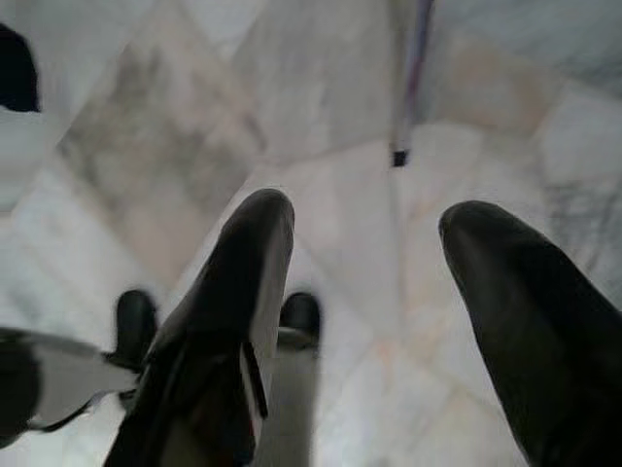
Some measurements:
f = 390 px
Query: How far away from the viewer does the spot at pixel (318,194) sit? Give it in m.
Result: 0.651 m
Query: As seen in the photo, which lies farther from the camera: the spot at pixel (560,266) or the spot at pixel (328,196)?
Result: the spot at pixel (328,196)
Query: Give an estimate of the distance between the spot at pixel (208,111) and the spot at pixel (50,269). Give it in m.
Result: 0.385 m
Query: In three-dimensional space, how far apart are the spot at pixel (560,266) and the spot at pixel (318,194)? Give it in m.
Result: 0.586 m
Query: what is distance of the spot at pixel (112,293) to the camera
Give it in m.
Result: 0.662 m
